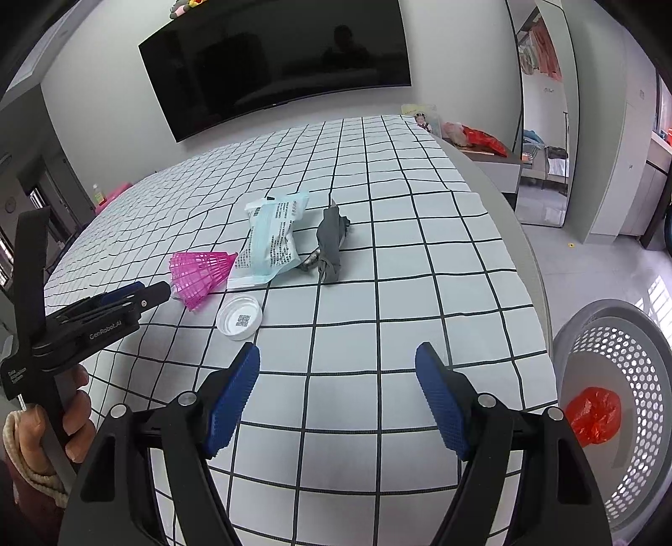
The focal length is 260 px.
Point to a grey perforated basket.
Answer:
[630, 420]

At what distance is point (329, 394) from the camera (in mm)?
153

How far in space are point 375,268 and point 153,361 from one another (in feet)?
0.732

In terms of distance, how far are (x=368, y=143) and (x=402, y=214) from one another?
0.229 meters

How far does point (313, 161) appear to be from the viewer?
0.382 metres

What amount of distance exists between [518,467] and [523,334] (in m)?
0.093

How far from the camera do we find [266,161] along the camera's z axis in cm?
43.2

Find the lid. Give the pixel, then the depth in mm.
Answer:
(239, 322), 203 mm

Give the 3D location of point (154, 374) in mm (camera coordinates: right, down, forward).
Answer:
(-166, 80, 182)

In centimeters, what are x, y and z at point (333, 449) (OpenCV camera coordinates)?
(-0.3, 9.6, 13.0)

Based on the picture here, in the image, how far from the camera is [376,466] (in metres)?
0.119

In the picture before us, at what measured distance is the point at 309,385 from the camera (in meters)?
0.160

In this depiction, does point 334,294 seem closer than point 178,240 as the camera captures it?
Yes

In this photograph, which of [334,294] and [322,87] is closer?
[334,294]

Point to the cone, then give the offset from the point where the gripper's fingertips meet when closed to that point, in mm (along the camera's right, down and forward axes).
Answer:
(201,273), offset (-126, -48, 85)

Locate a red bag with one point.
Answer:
[594, 416]

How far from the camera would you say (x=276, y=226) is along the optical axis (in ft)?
0.737

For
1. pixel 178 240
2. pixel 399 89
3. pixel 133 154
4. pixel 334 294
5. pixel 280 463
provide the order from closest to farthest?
pixel 280 463 < pixel 334 294 < pixel 178 240 < pixel 399 89 < pixel 133 154

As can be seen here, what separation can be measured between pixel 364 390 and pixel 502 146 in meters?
1.443

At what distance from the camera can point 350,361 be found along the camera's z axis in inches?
6.50

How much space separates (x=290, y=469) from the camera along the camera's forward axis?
12.5 cm
